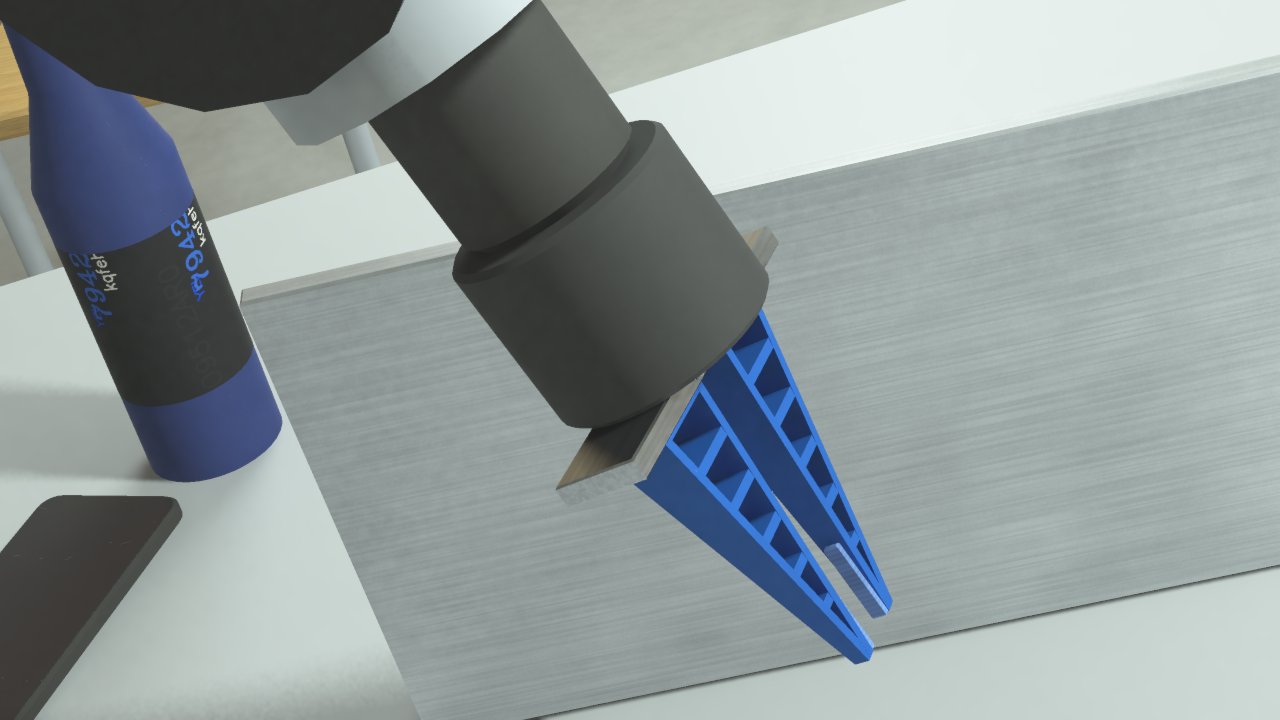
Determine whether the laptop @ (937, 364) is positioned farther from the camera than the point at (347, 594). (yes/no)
no
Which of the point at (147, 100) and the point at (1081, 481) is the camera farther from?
the point at (147, 100)
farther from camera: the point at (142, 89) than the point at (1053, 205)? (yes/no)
no
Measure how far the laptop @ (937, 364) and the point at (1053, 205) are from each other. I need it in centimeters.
6.4 cm
